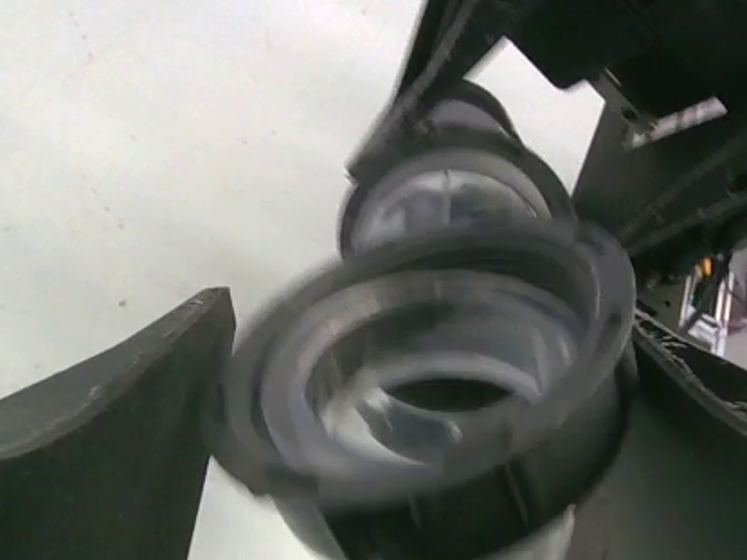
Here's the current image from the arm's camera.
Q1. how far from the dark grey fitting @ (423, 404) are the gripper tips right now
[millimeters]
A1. around 24 millimeters

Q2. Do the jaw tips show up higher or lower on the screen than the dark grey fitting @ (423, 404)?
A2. higher

